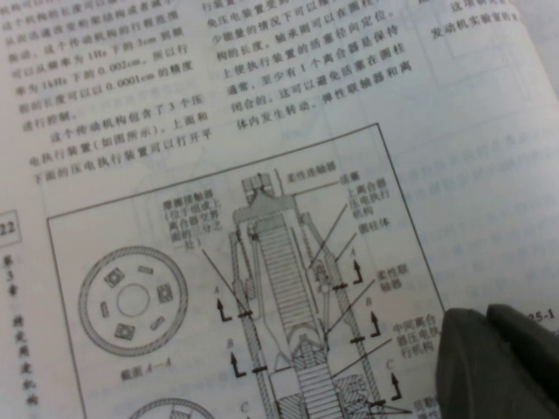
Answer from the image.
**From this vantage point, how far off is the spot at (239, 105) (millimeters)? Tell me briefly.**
Close to 142 millimeters.

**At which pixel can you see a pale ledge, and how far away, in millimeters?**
I can't answer that: there isn't a pale ledge in the photo.

